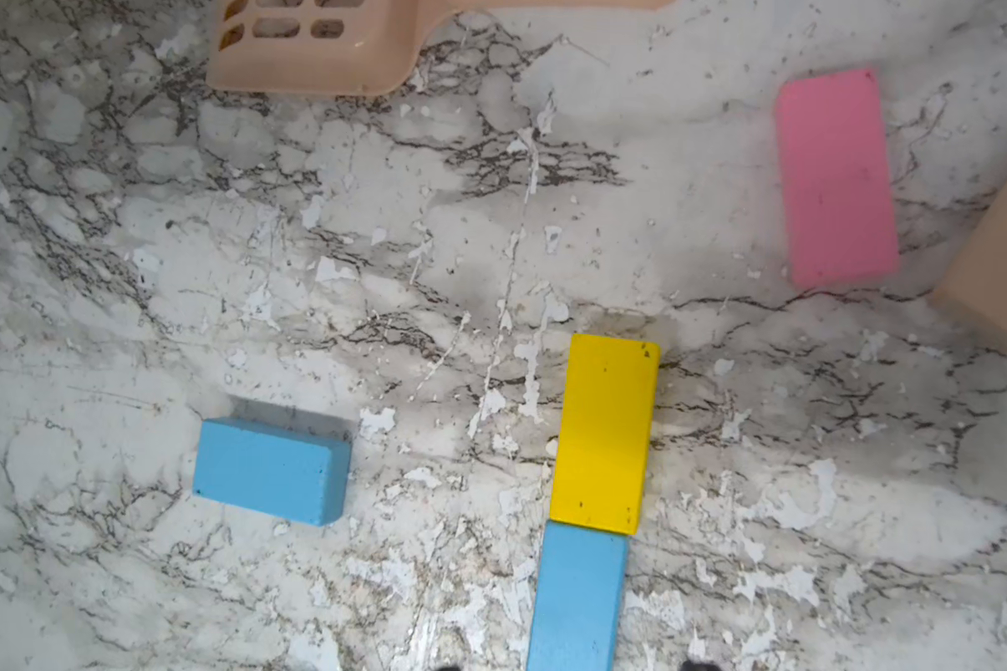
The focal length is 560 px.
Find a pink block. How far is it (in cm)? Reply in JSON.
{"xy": [826, 109], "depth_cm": 17.9}
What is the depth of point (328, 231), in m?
0.228
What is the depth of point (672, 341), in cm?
20.1
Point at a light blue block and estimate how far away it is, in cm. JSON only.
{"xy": [275, 471], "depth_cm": 21.4}
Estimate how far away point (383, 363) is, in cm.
22.2
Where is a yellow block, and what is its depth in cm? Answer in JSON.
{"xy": [609, 398], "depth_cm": 18.9}
